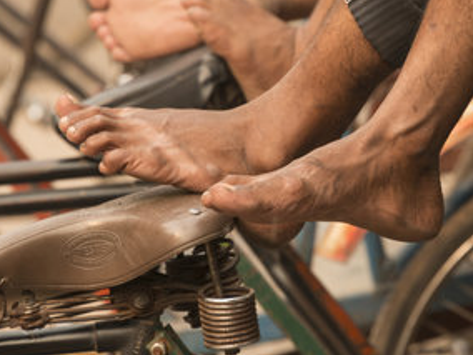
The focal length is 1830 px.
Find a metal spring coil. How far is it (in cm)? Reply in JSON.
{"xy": [229, 319], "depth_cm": 155.5}
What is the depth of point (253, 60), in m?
1.895
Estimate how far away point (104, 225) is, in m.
1.561
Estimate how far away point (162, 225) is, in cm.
155.9
